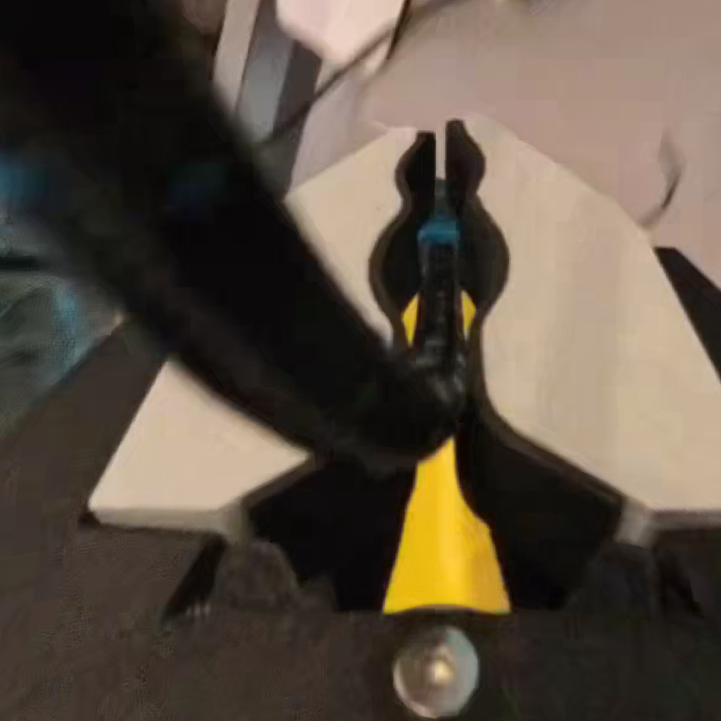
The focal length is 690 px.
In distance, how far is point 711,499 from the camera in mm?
66

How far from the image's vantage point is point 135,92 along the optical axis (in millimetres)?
40

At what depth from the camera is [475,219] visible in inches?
3.82

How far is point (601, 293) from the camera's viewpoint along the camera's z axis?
84 millimetres

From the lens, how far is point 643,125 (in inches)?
10.30

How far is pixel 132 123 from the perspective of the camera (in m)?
0.041

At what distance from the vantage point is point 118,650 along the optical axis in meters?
0.059

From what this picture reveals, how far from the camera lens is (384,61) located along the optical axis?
0.398m
